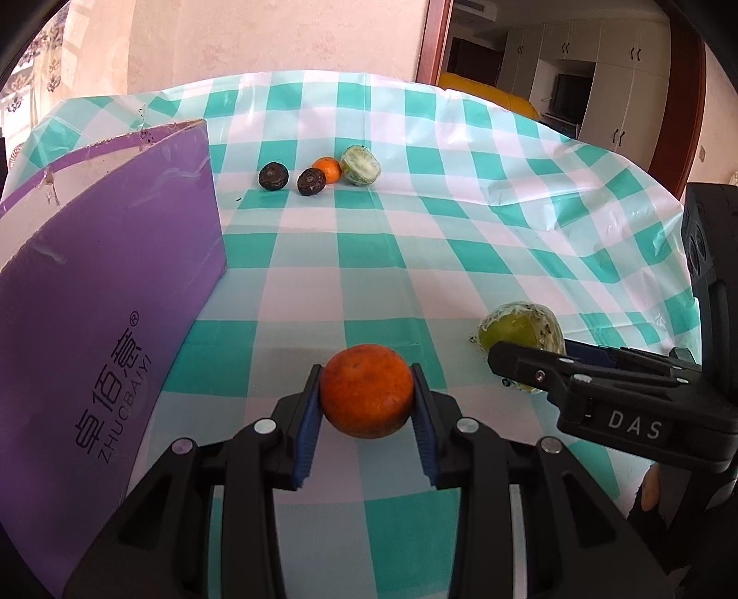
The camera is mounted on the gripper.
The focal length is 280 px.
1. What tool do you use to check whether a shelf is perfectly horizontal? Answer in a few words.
A spirit level
2. Compute the depth of the desk seen at (415, 240) in camera coordinates. Use mm.
~278 millimeters.
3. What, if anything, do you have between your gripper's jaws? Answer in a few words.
A round orange fruit
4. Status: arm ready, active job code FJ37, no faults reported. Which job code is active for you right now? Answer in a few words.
FJ37
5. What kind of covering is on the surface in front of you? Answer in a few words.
A green and white checked tablecloth
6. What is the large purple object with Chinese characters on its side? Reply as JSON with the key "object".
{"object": "box"}
